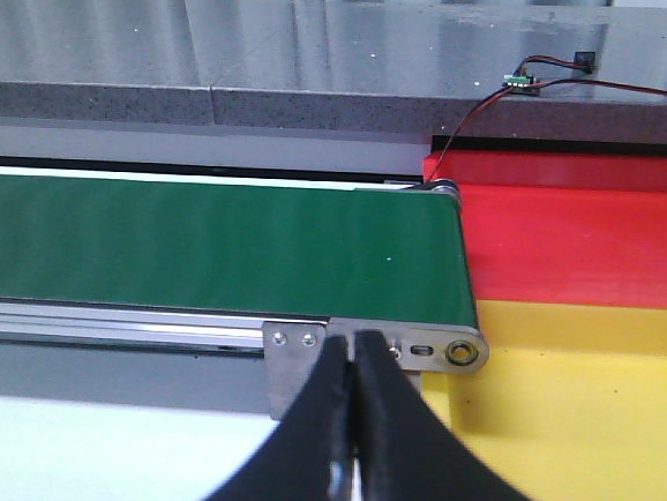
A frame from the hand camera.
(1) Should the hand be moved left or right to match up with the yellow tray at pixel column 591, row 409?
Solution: Right, no doubt.
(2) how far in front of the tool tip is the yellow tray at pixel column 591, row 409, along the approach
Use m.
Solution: Something like 0.170 metres.
